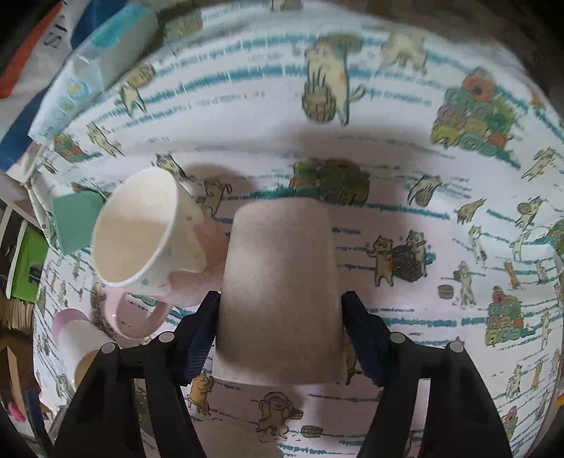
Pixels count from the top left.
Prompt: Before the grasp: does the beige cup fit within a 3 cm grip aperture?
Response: No.

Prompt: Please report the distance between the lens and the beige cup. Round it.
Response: 11 cm.

